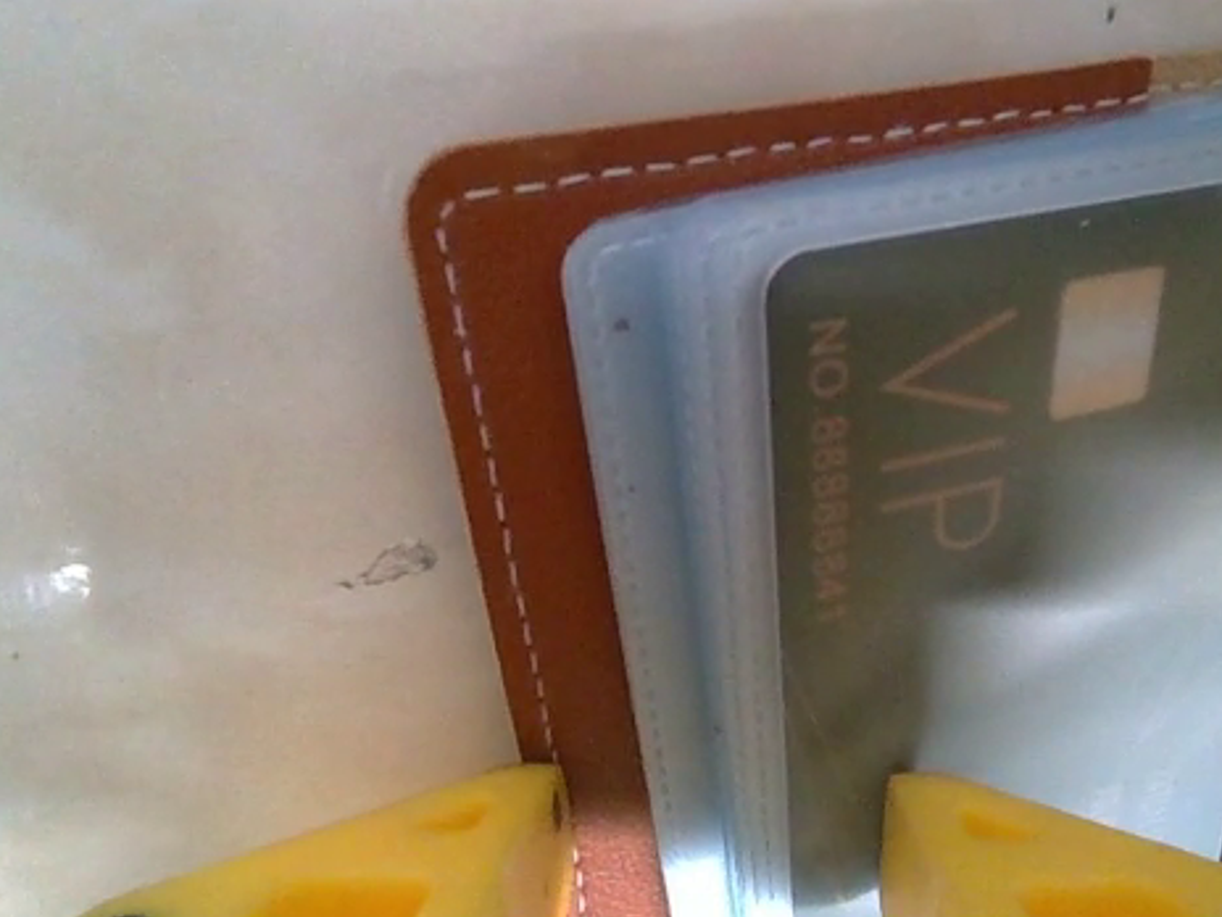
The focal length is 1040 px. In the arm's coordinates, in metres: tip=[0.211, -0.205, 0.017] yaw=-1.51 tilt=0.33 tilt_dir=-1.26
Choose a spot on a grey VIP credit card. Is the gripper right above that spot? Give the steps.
Grey VIP credit card: at (1007, 396)
Spot straight below the gripper: (726, 816)
Offset right in the picture ≈ 0.020 m
Offset up in the picture ≈ 0.041 m
Picture right, in the arm's axes = (cos(yaw), sin(yaw)) = (cos(-1.51), sin(-1.51)) = (0.061, -0.998)
Picture up, in the arm's axes = (-sin(yaw), cos(yaw)) = (0.998, 0.061)
Move = offset right · picture right + offset up · picture up = 0.020 · (0.061, -0.998) + 0.041 · (0.998, 0.061) = (0.042, -0.017) m
New position = tip + move = (0.211, -0.205) + (0.042, -0.017) = (0.253, -0.222) m
Distance to move = √(0.042² + (-0.017)²) = 0.045 m
Lined up (within 0.02 m)? 0.045 ≥ 0.02, so no
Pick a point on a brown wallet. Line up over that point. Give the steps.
Brown wallet: at (499, 212)
Spot straight below the gripper: (726, 816)
Offset right in the picture ≈ -0.016 m
Offset up in the picture ≈ 0.055 m
Picture right, in the arm's axes = (cos(yaw), sin(yaw)) = (cos(-1.51), sin(-1.51)) = (0.061, -0.998)
Picture up, in the arm's axes = (-sin(yaw), cos(yaw)) = (0.998, 0.061)
Move = offset right · picture right + offset up · picture up = -0.016 · (0.061, -0.998) + 0.055 · (0.998, 0.061) = (0.054, 0.019) m
New position = tip + move = (0.211, -0.205) + (0.054, 0.019) = (0.265, -0.186) m
Distance to move = √(0.054² + 0.019²) = 0.057 m
Already lined up (within 0.02 m)? 0.057 ≥ 0.02, so no
